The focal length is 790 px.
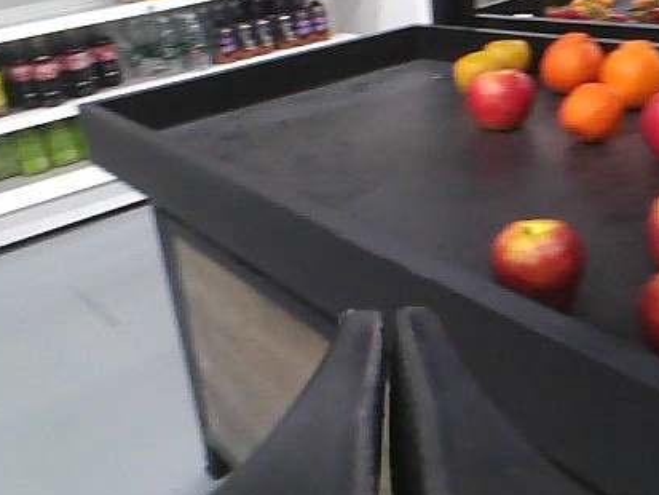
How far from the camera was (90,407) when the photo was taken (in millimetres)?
1889

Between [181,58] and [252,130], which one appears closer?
[252,130]

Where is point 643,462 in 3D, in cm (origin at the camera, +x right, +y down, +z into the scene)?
(18.6, 12.7, 47.3)

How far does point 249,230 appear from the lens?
2.851 ft

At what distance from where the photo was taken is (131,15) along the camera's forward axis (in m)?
2.94

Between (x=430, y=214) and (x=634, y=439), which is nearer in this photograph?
(x=634, y=439)

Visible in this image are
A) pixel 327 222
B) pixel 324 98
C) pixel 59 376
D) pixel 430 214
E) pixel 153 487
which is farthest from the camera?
pixel 59 376

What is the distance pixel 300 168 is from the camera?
3.573ft

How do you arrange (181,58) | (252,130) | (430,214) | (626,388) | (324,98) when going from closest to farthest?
(626,388) < (430,214) < (252,130) < (324,98) < (181,58)

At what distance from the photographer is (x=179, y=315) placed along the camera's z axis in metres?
1.44

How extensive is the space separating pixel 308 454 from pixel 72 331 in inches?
89.85

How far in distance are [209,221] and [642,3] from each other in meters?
1.25

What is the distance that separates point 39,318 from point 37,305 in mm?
91

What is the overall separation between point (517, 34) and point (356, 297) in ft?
2.87

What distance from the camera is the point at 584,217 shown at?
811mm

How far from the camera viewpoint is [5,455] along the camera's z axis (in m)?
1.78

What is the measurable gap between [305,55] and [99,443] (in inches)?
36.73

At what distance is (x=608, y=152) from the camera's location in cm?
97.8

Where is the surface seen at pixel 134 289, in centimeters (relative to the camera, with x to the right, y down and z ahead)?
(-57.7, 12.2, 242.4)

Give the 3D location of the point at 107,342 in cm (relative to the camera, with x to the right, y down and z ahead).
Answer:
(-57.9, 24.5, 215.7)

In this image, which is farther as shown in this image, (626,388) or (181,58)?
(181,58)

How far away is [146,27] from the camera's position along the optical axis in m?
3.21

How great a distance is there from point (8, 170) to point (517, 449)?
327.0 centimetres
